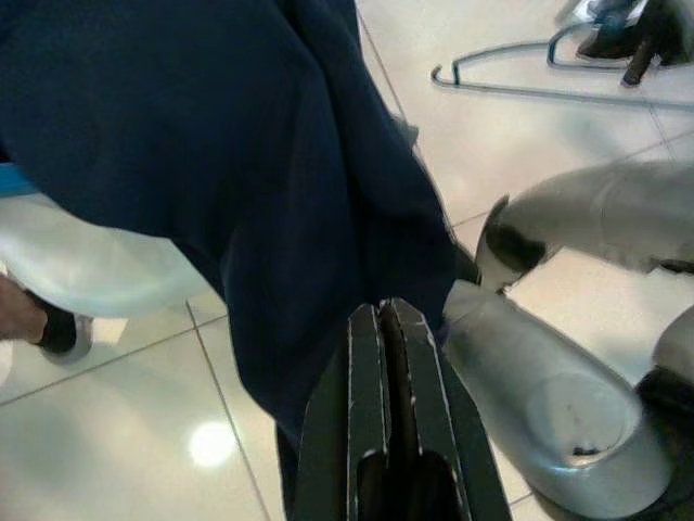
Question: Now determine: the point at (x=76, y=372) or the point at (x=425, y=415), which is farther from the camera? Tell me briefly.
Answer: The point at (x=76, y=372) sits farther back.

Question: Checking: how far is the point at (x=220, y=418) from my camera right now? Tell me briefly.
Answer: The camera is 0.792 m from the point at (x=220, y=418).

Question: Could you tell me how far apart the point at (x=439, y=399) and the point at (x=220, y=418) really are? Tell me briefly.
Answer: approx 0.806 m

Question: For the point at (x=439, y=399) and the point at (x=218, y=449), whose distance to the camera is larger? Tell me briefly.
Answer: Probably the point at (x=218, y=449).

Question: The point at (x=549, y=497) — depth? Tell me briefly.
Answer: Close to 0.292 m.

Question: Tell me how far it is between the point at (x=76, y=372) and the point at (x=425, y=415). Tell me briefly.
Answer: Somewhere around 0.906 m.

Question: What's the camera depth reading for the point at (x=196, y=190)? Tell me briefly.
Answer: 0.157 m or so.

